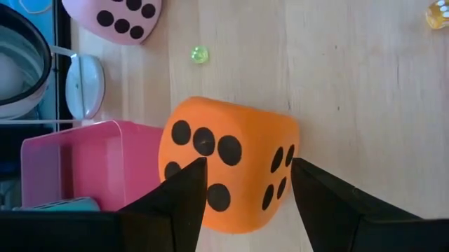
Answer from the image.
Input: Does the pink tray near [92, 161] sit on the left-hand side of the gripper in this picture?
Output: yes
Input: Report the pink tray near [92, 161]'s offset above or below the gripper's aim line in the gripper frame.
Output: 10.7 cm down
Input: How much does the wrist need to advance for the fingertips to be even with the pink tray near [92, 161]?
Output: 20.5 cm
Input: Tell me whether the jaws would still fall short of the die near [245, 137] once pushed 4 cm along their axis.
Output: no
